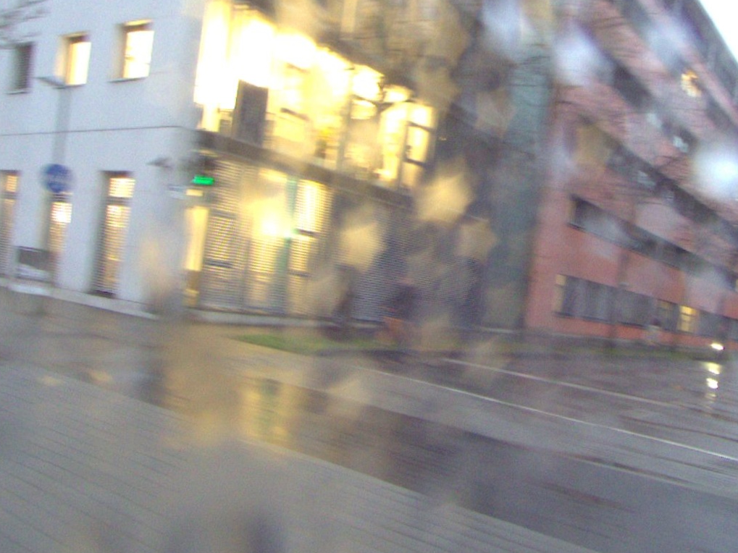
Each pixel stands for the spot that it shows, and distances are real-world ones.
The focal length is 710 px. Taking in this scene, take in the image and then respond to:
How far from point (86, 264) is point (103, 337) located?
6.60 m

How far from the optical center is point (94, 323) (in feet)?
47.6

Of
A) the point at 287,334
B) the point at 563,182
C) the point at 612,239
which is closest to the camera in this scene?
the point at 287,334

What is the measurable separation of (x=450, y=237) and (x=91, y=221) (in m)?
11.6

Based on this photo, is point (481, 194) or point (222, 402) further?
point (481, 194)

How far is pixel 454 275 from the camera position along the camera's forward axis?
2539 centimetres

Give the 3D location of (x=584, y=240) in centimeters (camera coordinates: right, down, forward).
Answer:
(1024, -166, 3331)

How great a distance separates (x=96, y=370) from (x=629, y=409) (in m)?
8.19

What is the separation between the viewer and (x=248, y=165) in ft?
59.2

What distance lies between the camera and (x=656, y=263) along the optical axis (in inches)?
1636

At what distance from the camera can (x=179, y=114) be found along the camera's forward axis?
16651 millimetres

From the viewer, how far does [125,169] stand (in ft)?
58.5

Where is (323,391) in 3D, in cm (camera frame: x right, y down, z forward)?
(-60, 150, 964)

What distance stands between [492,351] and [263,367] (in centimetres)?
868

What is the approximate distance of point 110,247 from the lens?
18.7 m

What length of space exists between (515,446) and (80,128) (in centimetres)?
1565

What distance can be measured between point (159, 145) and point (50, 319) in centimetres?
454

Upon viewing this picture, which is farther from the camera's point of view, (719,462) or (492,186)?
(492,186)

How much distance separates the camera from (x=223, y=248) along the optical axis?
17.7 meters

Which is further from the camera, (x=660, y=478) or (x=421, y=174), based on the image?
(x=421, y=174)

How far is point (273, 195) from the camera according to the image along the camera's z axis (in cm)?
2207

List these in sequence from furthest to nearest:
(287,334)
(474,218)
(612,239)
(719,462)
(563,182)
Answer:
(612,239)
(563,182)
(474,218)
(287,334)
(719,462)

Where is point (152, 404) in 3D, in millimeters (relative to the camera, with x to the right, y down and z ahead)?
(-2241, 1299, 7687)
